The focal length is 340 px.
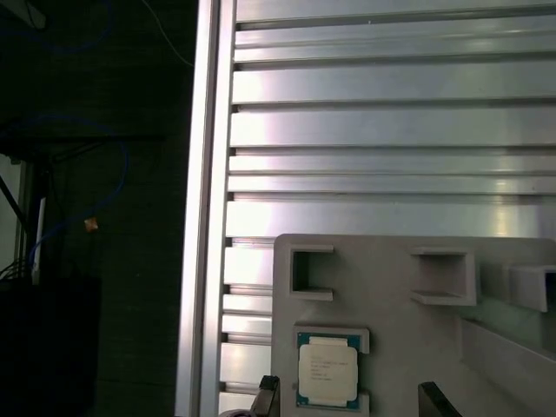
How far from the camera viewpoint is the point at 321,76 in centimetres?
28.9

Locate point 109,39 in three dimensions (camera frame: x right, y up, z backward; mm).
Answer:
(-657, 666, -1307)

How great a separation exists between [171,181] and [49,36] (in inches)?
29.89

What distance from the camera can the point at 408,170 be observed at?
286 millimetres

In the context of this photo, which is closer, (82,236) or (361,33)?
(361,33)

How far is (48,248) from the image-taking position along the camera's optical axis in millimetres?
1249

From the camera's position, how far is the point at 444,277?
27.3 centimetres

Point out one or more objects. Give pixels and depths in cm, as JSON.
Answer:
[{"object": "cpu", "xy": [327, 373], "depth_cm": 26.5}]

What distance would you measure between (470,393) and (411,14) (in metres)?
0.320

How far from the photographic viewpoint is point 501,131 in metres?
0.287

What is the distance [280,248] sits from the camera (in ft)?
0.918

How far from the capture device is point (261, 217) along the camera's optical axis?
28.8 centimetres

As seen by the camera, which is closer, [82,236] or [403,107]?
[403,107]

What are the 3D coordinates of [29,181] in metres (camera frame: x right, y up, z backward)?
(-0.882, 0.112, -1.200)

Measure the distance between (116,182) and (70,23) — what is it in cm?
66.0

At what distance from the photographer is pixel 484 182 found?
0.939ft

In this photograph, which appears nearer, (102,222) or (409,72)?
(409,72)

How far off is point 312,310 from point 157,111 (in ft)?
3.985
